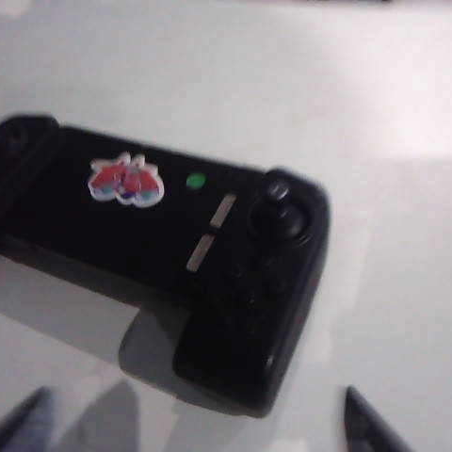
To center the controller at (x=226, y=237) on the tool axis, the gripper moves 0.002 m right and 0.028 m down.
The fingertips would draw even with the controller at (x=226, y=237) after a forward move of 0.105 m.
